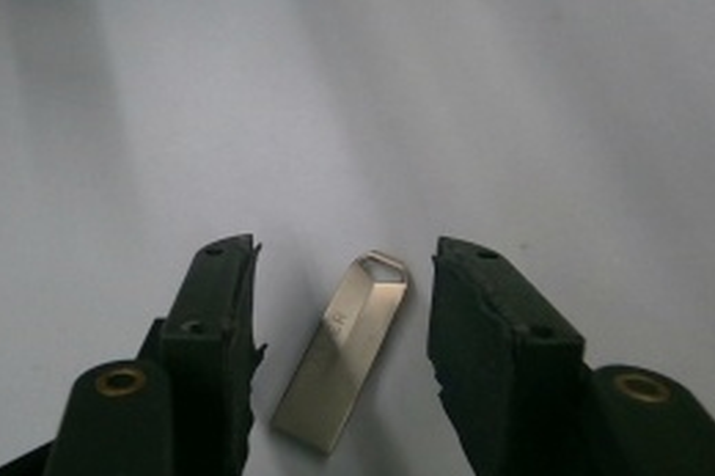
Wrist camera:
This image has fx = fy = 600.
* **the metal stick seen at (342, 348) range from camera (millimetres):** 112
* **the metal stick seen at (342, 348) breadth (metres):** 0.012
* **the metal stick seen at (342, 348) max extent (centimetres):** 3.9
